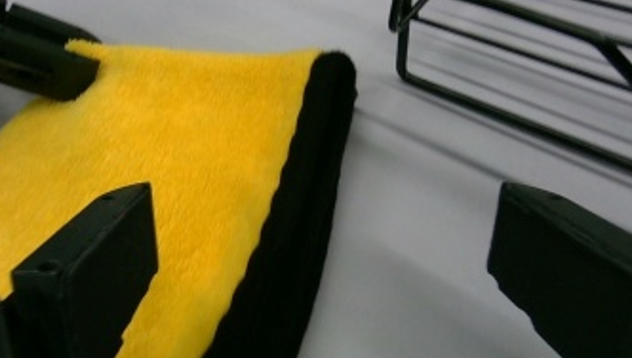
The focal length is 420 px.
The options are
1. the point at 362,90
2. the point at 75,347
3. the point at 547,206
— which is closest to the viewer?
the point at 75,347

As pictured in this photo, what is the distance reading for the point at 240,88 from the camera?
16.2 centimetres

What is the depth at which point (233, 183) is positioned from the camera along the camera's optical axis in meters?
0.146

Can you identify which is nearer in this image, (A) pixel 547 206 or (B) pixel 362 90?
(A) pixel 547 206

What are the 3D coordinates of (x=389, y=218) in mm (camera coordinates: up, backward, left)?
(-14, -151, -26)

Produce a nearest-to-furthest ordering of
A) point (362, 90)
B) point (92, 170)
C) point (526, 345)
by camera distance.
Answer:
1. point (526, 345)
2. point (92, 170)
3. point (362, 90)

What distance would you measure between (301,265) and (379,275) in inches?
1.04

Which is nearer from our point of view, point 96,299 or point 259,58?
point 96,299

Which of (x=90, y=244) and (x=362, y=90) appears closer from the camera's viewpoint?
(x=90, y=244)

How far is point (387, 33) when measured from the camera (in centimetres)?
20.3

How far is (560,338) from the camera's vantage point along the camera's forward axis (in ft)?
0.260

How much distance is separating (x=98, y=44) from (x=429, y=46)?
154 mm

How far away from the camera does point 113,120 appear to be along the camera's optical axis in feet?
0.538

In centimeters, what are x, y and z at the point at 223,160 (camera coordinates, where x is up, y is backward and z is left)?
(0.7, -15.1, 3.4)

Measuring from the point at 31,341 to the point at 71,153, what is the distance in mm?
118

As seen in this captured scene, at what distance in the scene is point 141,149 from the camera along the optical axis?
156 mm

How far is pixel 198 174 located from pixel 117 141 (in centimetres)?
4.0

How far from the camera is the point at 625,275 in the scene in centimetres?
6.5

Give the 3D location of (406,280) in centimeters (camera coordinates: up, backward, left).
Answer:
(-3.3, -13.8, -2.9)

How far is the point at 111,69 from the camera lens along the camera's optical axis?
0.177m

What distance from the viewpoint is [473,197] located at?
0.500 ft

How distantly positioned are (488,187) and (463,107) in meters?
0.039

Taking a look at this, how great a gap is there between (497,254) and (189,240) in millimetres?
93
